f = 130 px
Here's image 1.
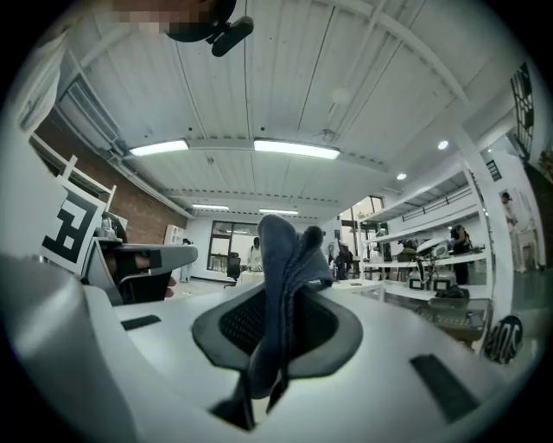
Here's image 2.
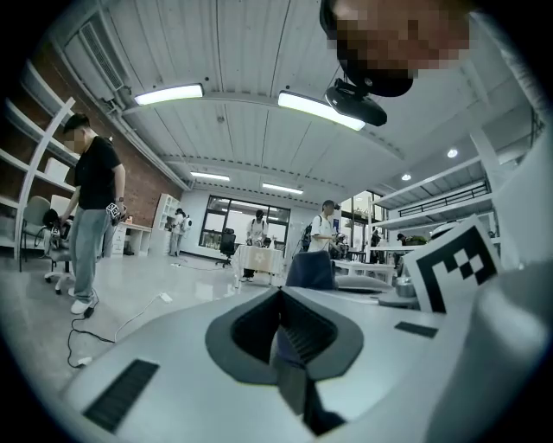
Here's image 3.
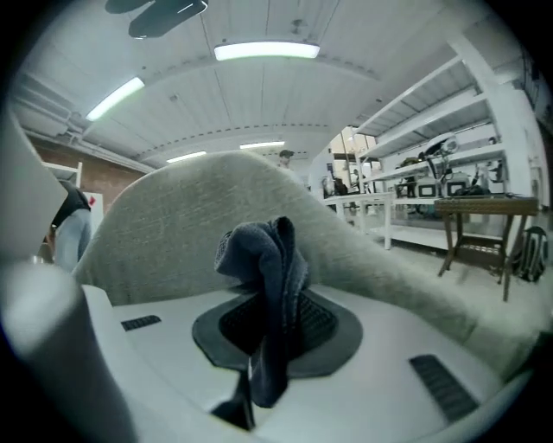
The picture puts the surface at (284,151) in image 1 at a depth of 1.66 metres.
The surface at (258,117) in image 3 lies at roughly 2.57 metres from the camera.
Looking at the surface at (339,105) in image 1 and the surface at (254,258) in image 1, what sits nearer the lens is the surface at (339,105) in image 1.
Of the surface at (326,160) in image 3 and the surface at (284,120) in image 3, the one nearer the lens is the surface at (284,120) in image 3.
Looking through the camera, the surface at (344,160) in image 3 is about 5.59 metres away.
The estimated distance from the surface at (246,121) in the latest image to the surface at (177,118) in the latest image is 1.57 metres.
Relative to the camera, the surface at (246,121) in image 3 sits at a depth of 2.64 metres.
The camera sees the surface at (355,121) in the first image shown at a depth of 1.42 metres.
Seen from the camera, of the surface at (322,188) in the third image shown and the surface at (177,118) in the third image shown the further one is the surface at (322,188) in the third image shown.
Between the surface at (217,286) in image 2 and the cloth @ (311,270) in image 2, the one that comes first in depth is the cloth @ (311,270) in image 2.
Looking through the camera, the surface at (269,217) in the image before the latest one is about 5.25 metres away.
